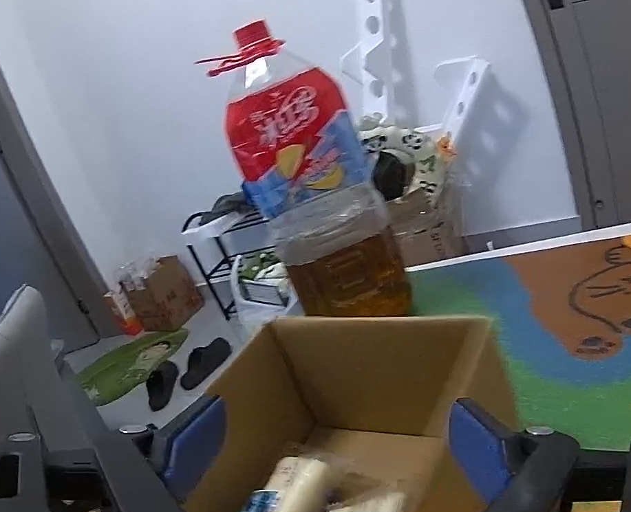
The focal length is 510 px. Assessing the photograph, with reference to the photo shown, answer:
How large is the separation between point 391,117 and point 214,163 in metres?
0.892

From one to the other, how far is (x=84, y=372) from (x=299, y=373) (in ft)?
8.293

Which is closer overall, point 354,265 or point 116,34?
point 354,265

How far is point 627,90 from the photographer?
59.53 inches

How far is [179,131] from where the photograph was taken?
225.9cm

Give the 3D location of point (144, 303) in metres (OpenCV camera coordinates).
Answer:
(-0.878, 0.237, 2.541)

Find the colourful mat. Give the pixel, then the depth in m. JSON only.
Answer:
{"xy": [630, 304], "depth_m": 0.355}

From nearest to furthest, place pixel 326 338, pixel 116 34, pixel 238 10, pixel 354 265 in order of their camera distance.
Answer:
pixel 326 338 → pixel 354 265 → pixel 238 10 → pixel 116 34

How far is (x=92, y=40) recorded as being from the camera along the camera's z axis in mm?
2168

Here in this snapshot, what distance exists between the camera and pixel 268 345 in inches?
13.54

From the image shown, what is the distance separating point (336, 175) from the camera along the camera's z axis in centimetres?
42.5

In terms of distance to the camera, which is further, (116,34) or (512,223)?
(116,34)

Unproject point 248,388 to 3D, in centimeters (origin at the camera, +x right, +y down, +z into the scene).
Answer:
(-4.4, 8.5, 32.2)

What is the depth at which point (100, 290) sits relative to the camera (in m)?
2.716

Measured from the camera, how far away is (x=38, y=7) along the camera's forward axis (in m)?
2.165

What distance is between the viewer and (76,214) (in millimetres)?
2606

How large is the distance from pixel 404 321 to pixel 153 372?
1.987 meters

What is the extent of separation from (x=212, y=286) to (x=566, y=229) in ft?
5.182
